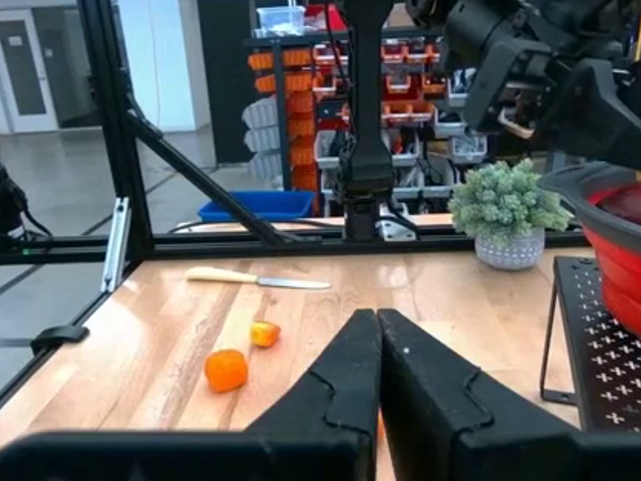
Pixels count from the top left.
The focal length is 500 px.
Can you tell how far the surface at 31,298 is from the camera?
about 2.65 m
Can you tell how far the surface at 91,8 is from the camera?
about 0.67 m
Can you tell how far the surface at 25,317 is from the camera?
about 2.45 m
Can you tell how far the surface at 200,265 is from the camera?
about 0.78 m
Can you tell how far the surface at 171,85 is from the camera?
about 5.04 m
